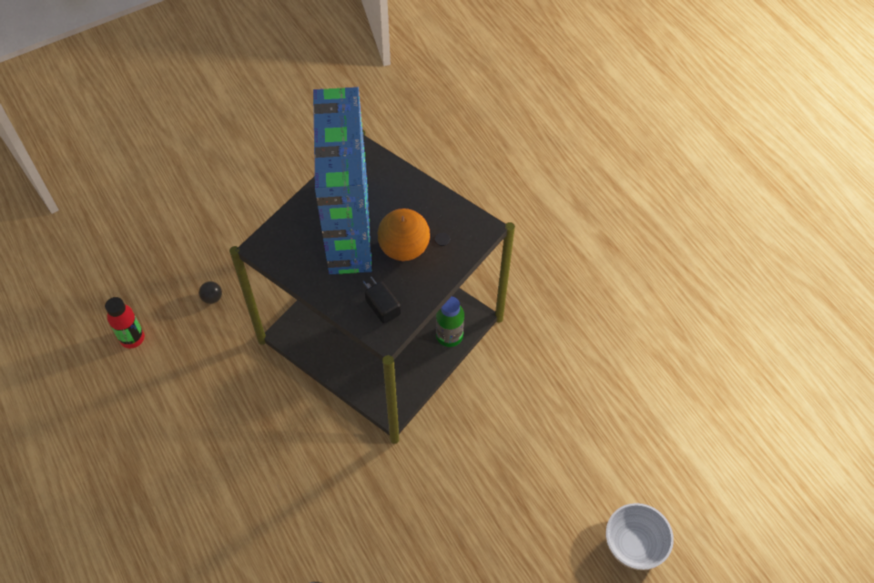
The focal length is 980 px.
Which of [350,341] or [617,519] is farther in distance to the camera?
[350,341]

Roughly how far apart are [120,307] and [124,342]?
9.0cm

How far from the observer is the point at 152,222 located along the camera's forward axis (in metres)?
1.794

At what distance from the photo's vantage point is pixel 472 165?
1.867 meters

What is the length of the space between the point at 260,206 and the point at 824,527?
1102 mm

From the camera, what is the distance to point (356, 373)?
1617 mm

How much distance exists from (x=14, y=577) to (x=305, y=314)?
60.0 cm

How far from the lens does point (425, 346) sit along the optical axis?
64.74 inches

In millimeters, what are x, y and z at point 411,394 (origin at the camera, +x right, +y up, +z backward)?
(-42, -168, -1598)

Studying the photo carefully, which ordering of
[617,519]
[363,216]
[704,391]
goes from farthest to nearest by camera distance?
[704,391] → [617,519] → [363,216]

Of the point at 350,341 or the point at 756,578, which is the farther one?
the point at 350,341

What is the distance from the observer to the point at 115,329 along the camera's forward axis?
1604mm

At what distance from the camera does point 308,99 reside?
76.82 inches

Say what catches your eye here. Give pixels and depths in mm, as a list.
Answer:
- box (341, 179): 1241 mm
- ball (210, 292): 1674 mm

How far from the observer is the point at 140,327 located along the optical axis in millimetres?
1649

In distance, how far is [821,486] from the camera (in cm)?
153.8

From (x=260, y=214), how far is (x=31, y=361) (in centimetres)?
46.8

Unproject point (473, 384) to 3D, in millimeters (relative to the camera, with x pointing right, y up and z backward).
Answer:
(61, -155, -1627)
